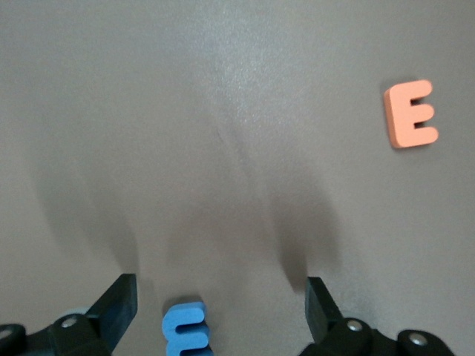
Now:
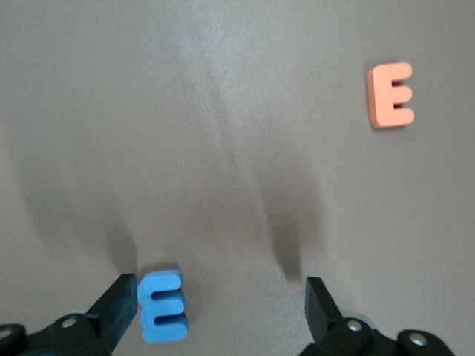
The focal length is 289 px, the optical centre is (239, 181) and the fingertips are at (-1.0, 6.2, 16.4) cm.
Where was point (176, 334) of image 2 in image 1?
out of view
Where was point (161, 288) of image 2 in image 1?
[185, 321]
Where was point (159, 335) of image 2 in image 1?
out of view
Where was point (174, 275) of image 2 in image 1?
[198, 308]
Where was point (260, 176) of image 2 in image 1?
[272, 194]
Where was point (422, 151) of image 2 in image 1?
[450, 170]
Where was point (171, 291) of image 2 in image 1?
[195, 324]
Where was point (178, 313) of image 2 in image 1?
[203, 346]
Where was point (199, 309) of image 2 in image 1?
[224, 341]
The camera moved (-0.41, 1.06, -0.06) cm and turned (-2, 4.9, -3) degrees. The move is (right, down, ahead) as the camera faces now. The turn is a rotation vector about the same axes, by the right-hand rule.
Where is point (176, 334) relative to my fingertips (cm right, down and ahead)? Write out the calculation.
Same point in image 1: out of view, so can't triangulate
Depth ≈ 15.6 cm
Right of the camera ≈ -3.5 cm
Down from the camera ≈ 8.4 cm
From the fingertips = (right, down, depth) − fingertips = (-3.5, 8.4, 15.6) − (-1.0, 6.2, 16.4) = (-2.5, 2.2, -0.8) cm
Would closing now pinch that exact spot? no
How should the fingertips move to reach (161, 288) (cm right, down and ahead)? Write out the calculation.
Same point in image 1: (185, 321)
Lens distortion: small
Without the rotation = (185, 321) rotated by (2, -4.9, 3) degrees = (153, 308)
Shift in y = 308 − 288 = 20 px
Pixels from centre = 308 − 181 = 127 px
Depth = (focal length × move down − pixels from centre × move ahead) / shift = (289 × 1.06 − 127 × (-0.06)) / 20 = (306.34 − (-7.62)) / 20 = 313.96 / 20 = 15.7 cm
Right of the camera = (x − centre x) × depth / focal length = (161 − 239) × 15.7 / 289 = -4.2 cm
Down from the camera = (y − centre y) × depth / focal length = (288 − 181) × 15.7 / 289 = 5.8 cm
From the fingertips = (right, down, depth) − fingertips = (-4.2, 5.8, 15.7) − (-1.0, 6.2, 16.4) = (-3.2, -0.4, -0.7) cm
Would closing now pinch that exact spot? maybe
